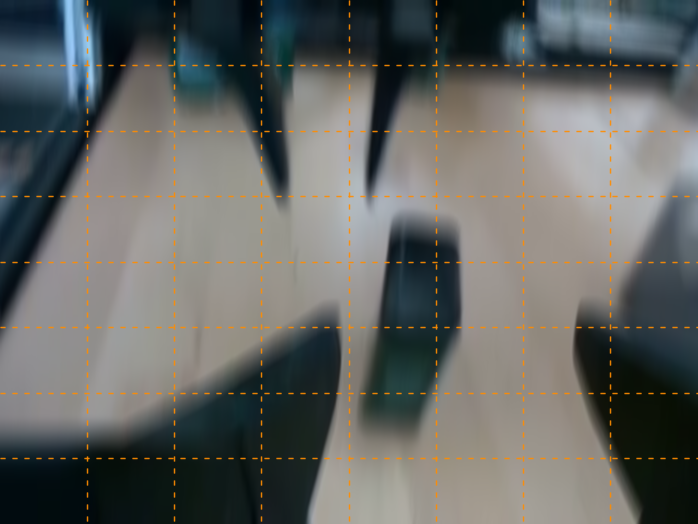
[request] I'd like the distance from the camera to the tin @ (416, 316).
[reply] 17.0cm
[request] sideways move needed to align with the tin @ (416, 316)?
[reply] left by 0.8cm
